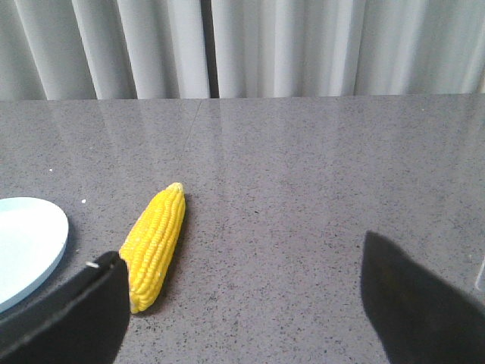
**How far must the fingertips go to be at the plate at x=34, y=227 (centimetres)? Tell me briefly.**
Close to 41.9 centimetres.

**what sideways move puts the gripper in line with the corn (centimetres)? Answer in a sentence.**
My estimate is 9.4 centimetres to the left.

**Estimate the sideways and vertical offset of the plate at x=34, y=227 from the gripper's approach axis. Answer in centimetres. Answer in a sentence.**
You'd move 25.2 centimetres to the left and 14.8 centimetres down.

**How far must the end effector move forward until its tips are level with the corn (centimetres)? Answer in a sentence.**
I'd say 21.3 centimetres.

